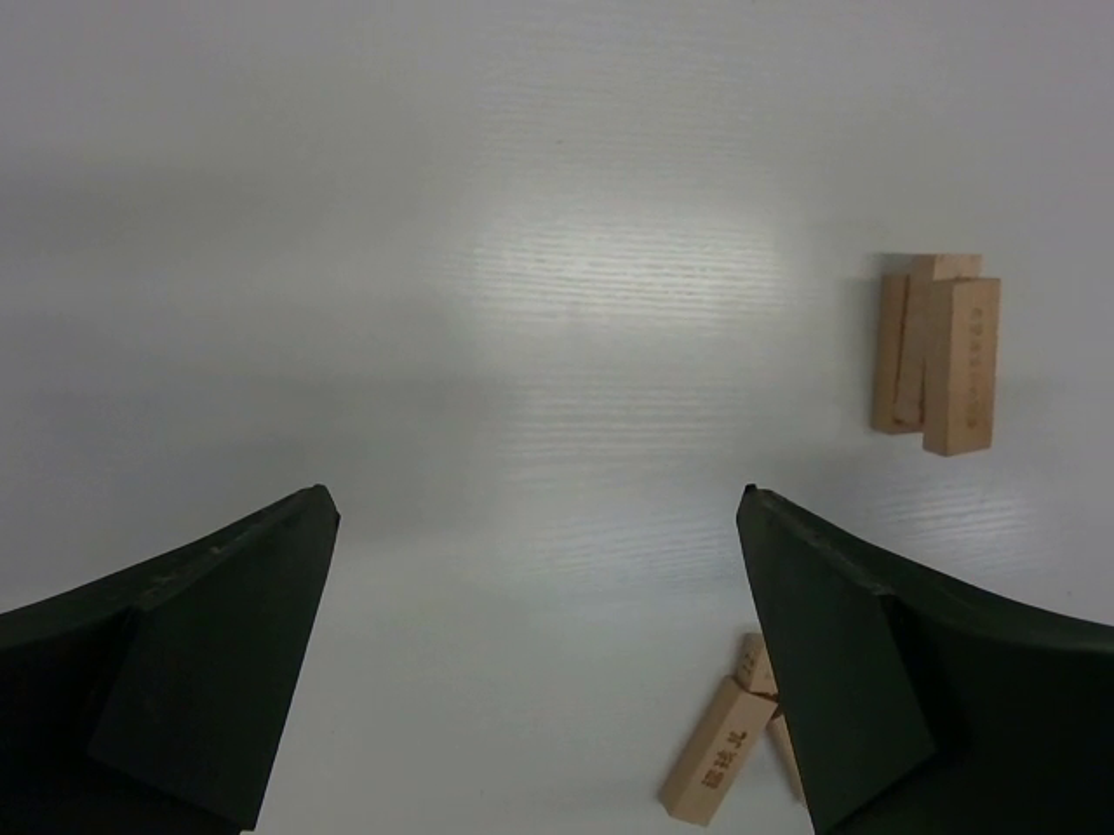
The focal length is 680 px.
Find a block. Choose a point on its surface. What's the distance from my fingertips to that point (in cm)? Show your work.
Where the fingertips would meet: pixel (532, 503), depth ≈ 14.9 cm
Block: pixel (737, 717), depth ≈ 33.2 cm
Ahead = object depth - fingertip depth = 33.2 - 14.9 = 18.3 cm
Right of the fingertips ≈ 9.2 cm
Down from the fingertips ≈ 12.8 cm
Straight-line distance = √(ahead² + right² + down²) = √(18.3² + 9.2² + 12.8²) = 24.2 cm
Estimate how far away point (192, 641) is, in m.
0.092
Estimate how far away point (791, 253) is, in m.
0.299
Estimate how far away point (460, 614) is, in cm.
29.7
